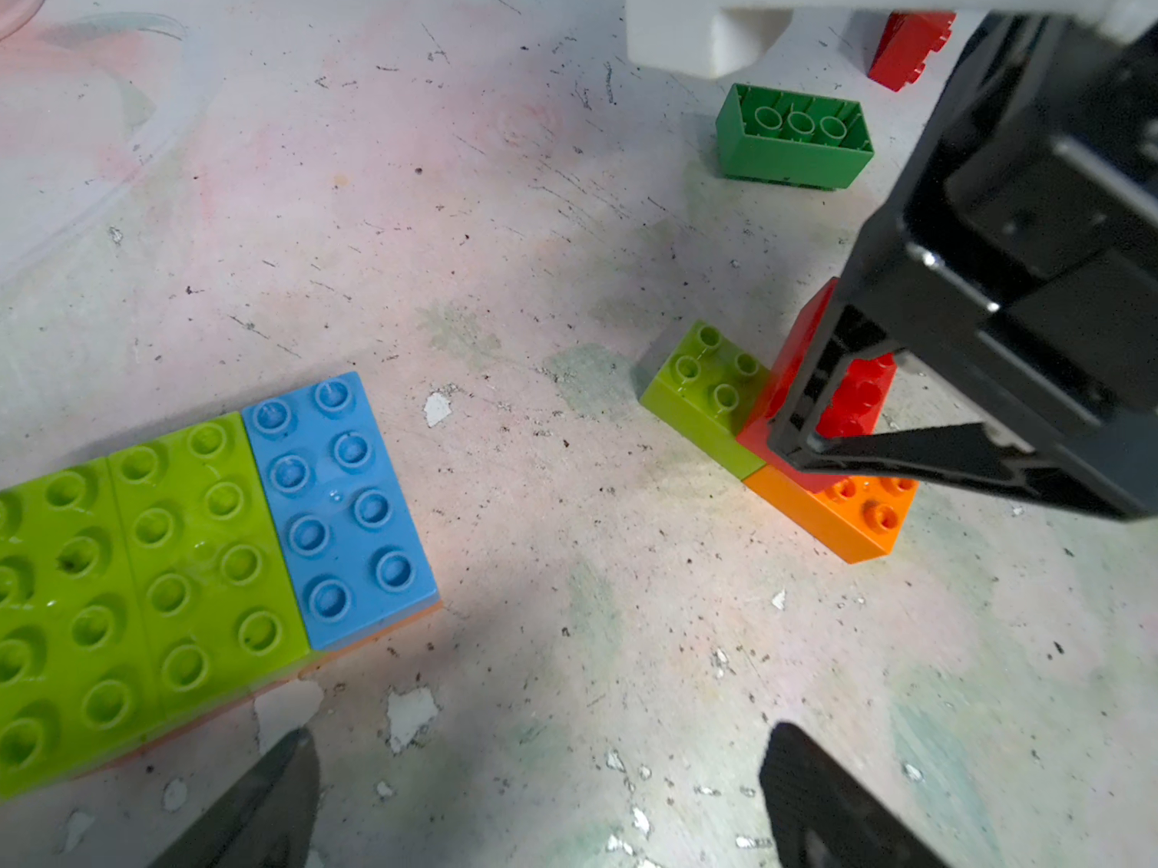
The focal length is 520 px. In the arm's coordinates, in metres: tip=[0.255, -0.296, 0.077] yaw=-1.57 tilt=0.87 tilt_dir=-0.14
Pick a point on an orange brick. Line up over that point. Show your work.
Orange brick: pixel (852, 514)
Where the gripper would land: (506, 708)
Offset right in the image ≈ 0.111 m
Offset up in the image ≈ 0.053 m
Image right, in the arm's axes = (cos(yaw), sin(yaw)) = (cos(-1.57), sin(-1.57)) = (0.001, -1.000)
Image up, in the arm's axes = (-sin(yaw), cos(yaw)) = (1.000, 0.001)
Move = offset right × image right + offset up × image up = 0.111 × (0.001, -1.000) + 0.053 × (1.000, 0.001) = (0.053, -0.111) m
Target = tip + move = (0.255, -0.296) + (0.053, -0.111) = (0.308, -0.407) m
Distance to move = √(0.053² + (-0.111)²) = 0.123 m
Lined up to begin with (within 0.02 m)? 0.123 ≥ 0.02, so no
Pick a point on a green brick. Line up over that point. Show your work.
Green brick: pixel (704, 390)
Where the gripper would land: (506, 708)
Offset right in the image ≈ 0.064 m
Offset up in the image ≈ 0.093 m
Image right, in the arm's axes = (cos(yaw), sin(yaw)) = (cos(-1.57), sin(-1.57)) = (0.001, -1.000)
Image up, in the arm's axes = (-sin(yaw), cos(yaw)) = (1.000, 0.001)
Move = offset right × image right + offset up × image up = 0.064 × (0.001, -1.000) + 0.093 × (1.000, 0.001) = (0.093, -0.064) m
Target = tip + move = (0.255, -0.296) + (0.093, -0.064) = (0.348, -0.360) m
Distance to move = √(0.093² + (-0.064)²) = 0.113 m
Lined up to begin with (within 0.02 m)? 0.113 ≥ 0.02, so no
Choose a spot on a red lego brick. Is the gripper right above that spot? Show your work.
Red lego brick: pixel (914, 37)
Where the gripper would land: (506, 708)
Offset right in the image ≈ 0.196 m
Offset up in the image ≈ 0.283 m
Image right, in the arm's axes = (cos(yaw), sin(yaw)) = (cos(-1.57), sin(-1.57)) = (0.001, -1.000)
Image up, in the arm's axes = (-sin(yaw), cos(yaw)) = (1.000, 0.001)
Move = offset right × image right + offset up × image up = 0.196 × (0.001, -1.000) + 0.283 × (1.000, 0.001) = (0.283, -0.196) m
Target = tip + move = (0.255, -0.296) + (0.283, -0.196) = (0.538, -0.492) m
Distance to move = √(0.283² + (-0.196)²) = 0.344 m
Lined up (within 0.02 m)? 0.344 ≥ 0.02, so no
